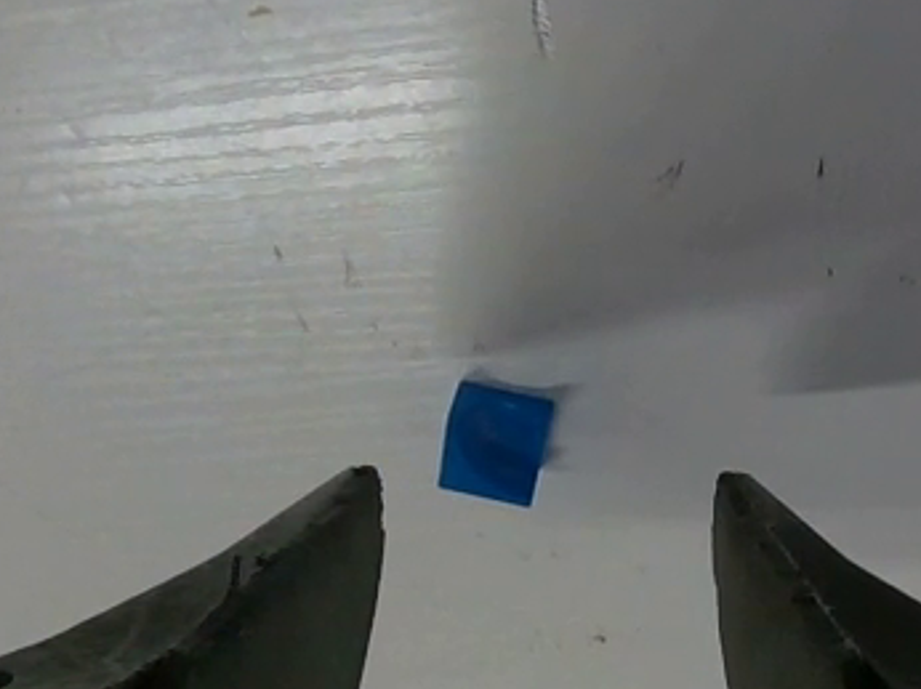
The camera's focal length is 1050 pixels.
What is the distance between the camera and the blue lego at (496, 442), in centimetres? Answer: 16.9 cm
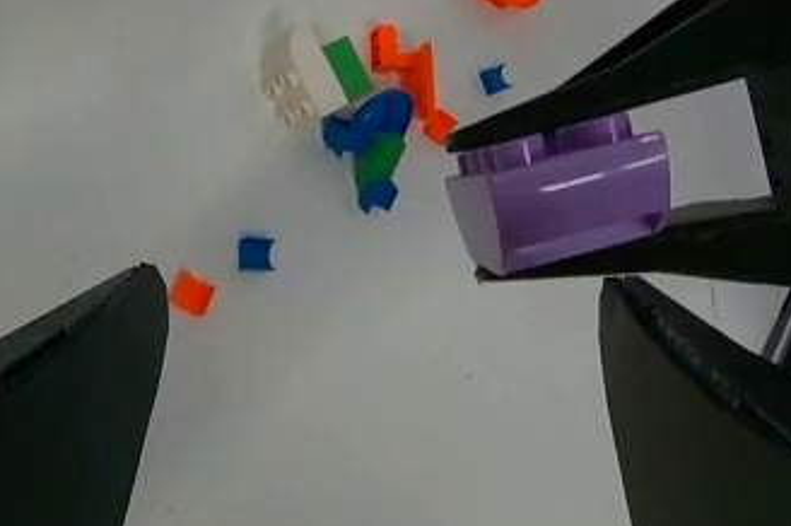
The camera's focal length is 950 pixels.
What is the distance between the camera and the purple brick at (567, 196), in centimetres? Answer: 16.4 cm
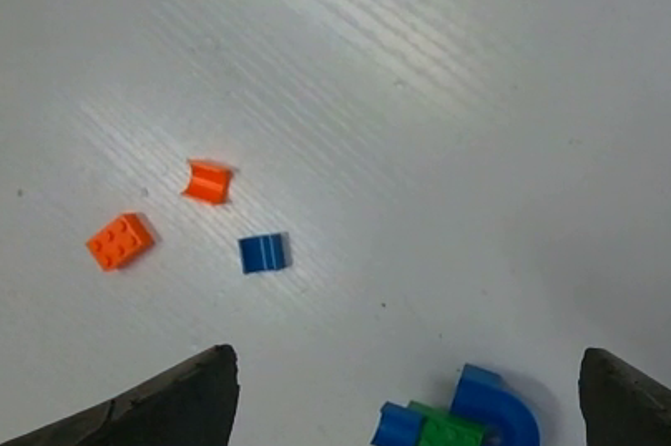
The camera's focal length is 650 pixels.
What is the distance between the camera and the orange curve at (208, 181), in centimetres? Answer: 27.8 cm
